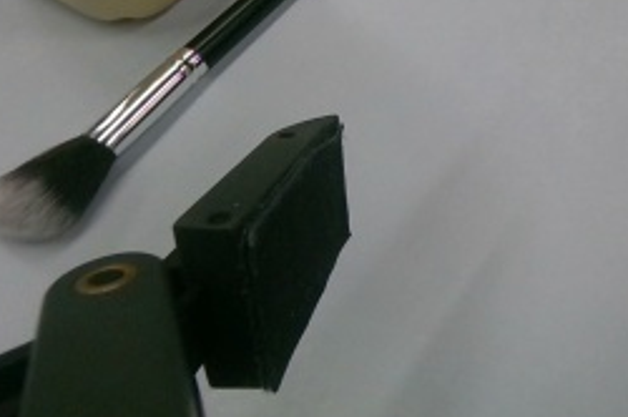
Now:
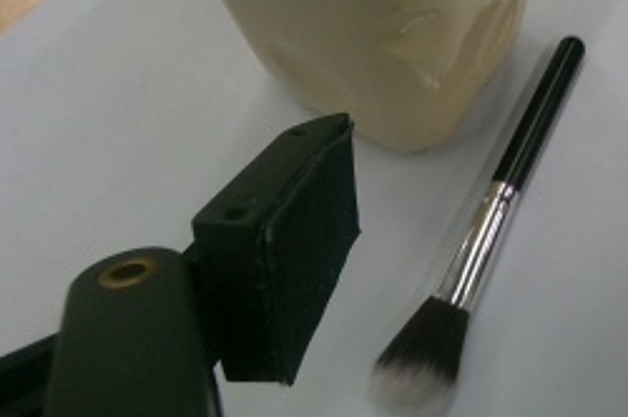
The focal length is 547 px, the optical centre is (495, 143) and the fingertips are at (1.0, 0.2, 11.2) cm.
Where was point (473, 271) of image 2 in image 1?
[132, 117]
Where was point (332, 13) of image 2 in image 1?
out of view
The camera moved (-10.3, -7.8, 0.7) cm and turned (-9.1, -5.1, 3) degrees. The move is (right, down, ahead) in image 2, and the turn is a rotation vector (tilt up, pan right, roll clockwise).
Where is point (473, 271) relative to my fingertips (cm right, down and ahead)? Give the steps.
In image 1: (132, 117)
Lens distortion: small
Corrected for the turn = (132, 117) rotated by (9.1, 5.1, -3) degrees = (190, 50)
Shift in x = 190 - 473 = -283 px
Pixels from centre = 190 - 495 = -305 px
Depth = (focal length × move right - pixels from centre × move ahead) / shift = (547 × (-10.3) - (-305) × 0.7) / (-283) = (-5634.1 - (-213.5)) / (-283) = -5420.6 / (-283) = 19.2 cm
Right of the camera = (x - centre x) × depth / focal length = (473 - 495) × 19.2 / 547 = -0.8 cm
Down from the camera = (y - centre y) × depth / focal length = (271 - 143) × 19.2 / 547 = 4.5 cm
From the fingertips = (right, down, depth) - fingertips = (-0.8, 4.5, 19.2) - (1.0, 0.2, 11.2) = (-1.8, 4.3, 8.0) cm
Between the fingers? no
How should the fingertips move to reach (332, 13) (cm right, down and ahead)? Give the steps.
In image 1: out of view, so can't triangulate
Estimated depth ≈ 13.6 cm
Right of the camera = (x - centre x) × depth / focal length = (332 - 495) × 13.6 / 547 = -4.1 cm
Down from the camera = (y - centre y) × depth / focal length = (13 - 143) × 13.6 / 547 = -3.2 cm
From the fingertips = (right, down, depth) - fingertips = (-4.1, -3.2, 13.6) - (1.0, 0.2, 11.2) = (-5.1, -3.4, 2.4) cm
Between the fingers? no
